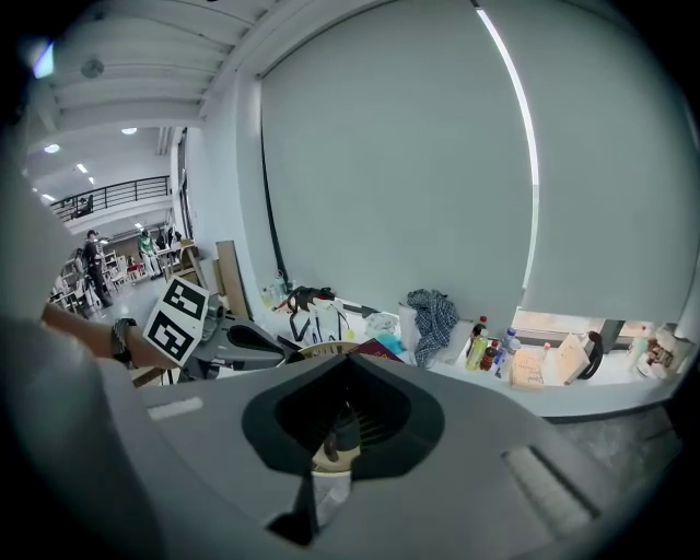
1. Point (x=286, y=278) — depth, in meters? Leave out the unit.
1.521
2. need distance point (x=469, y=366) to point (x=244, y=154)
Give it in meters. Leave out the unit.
2.141
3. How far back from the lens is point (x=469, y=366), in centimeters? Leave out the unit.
64.3
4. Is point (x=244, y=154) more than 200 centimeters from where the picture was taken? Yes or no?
no
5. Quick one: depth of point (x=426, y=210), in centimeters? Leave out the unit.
71.0
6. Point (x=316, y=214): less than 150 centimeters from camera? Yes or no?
yes
